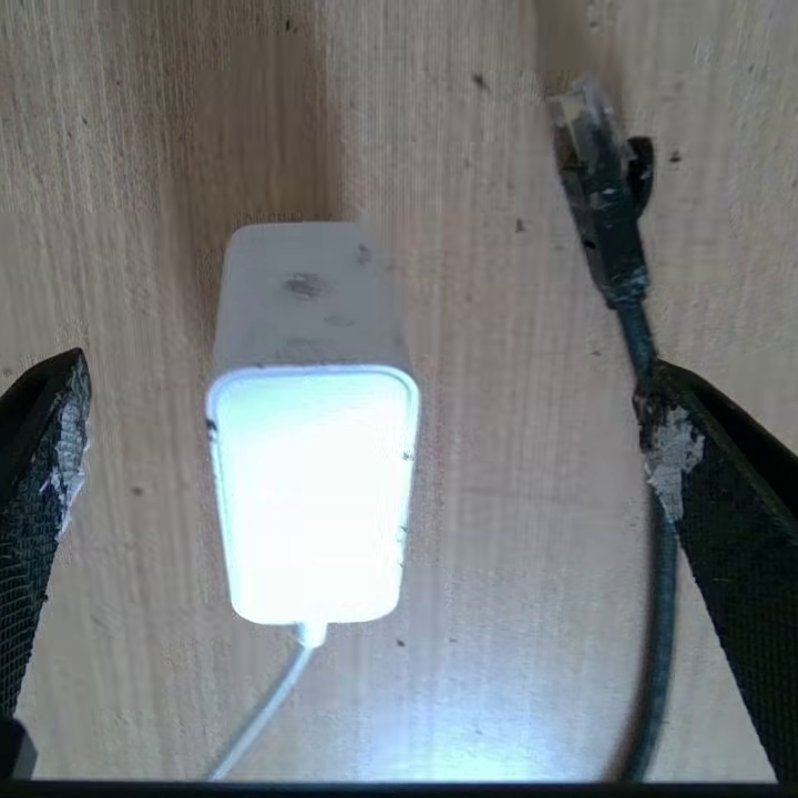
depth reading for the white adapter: 9.5 cm.
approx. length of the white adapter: 6.8 cm.
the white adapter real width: 2.8 cm.
